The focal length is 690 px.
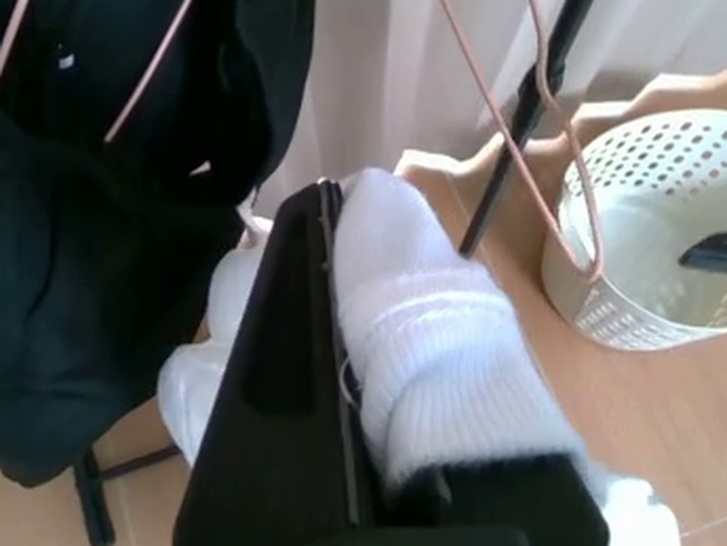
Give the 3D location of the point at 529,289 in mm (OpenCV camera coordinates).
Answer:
(344, 32, 1482)

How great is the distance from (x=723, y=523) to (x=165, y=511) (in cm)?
102.1

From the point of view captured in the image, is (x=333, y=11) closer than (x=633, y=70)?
Yes

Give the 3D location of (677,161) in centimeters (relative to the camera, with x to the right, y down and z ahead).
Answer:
(59.9, -21.7, 137.1)

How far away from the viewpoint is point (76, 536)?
1.305 meters

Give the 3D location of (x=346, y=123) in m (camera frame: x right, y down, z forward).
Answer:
(-0.031, -0.268, 1.217)

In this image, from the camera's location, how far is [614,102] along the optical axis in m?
1.575

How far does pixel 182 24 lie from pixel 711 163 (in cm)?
116.4

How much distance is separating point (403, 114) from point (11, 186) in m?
1.003

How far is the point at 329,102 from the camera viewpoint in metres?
1.160

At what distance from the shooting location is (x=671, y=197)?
146.4 cm

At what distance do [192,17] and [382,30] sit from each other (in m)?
0.518

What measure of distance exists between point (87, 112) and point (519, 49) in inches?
34.88

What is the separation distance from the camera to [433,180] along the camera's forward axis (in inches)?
61.50

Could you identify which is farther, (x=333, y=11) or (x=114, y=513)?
(x=114, y=513)

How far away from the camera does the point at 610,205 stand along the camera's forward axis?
4.944ft

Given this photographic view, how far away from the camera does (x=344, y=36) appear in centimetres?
98.4

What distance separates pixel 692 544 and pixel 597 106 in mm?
896

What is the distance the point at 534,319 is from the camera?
145.6 cm

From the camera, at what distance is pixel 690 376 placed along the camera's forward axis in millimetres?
1416

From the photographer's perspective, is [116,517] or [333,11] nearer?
[333,11]
